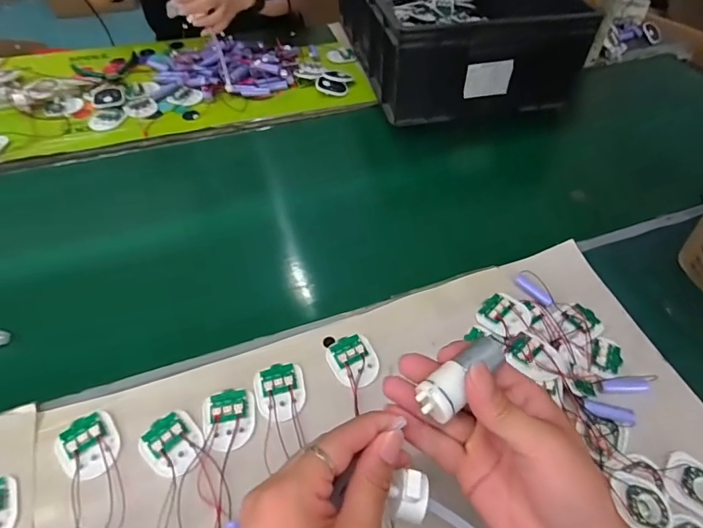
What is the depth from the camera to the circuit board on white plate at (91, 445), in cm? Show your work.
Opposite edges: (58, 460), (119, 433)
True size parallel to the image plane ≈ 6.1 cm
Size in pixels = √((119 − 58)² + (460 − 433)²) = 67 px
Focal length ≈ 460 px
Depth = focal length × true size ÷ size in pixels = 460 × 6.1 ÷ 67 = 41.9 cm
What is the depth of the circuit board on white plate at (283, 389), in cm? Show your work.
Opposite edges: (280, 363), (280, 422)
True size parallel to the image plane ≈ 6.0 cm
Size in pixels = 422 − 363 = 59 px
Depth = focal length × true size ÷ size in pixels = 460 × 6.0 ÷ 59 = 46.8 cm
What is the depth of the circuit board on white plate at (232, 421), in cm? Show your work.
Opposite edges: (225, 390), (225, 453)
True size parallel to the image plane ≈ 6.1 cm
Size in pixels = 453 − 390 = 63 px
Depth = focal length × true size ÷ size in pixels = 460 × 6.1 ÷ 63 = 44.5 cm
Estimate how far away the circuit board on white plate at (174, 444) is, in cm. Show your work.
Opposite edges: (194, 422), (150, 467)
True size parallel to the image plane ≈ 5.8 cm
Size in pixels = √((194 − 150)² + (467 − 422)²) = 63 px
Depth = focal length × true size ÷ size in pixels = 460 × 5.8 ÷ 63 = 42.3 cm
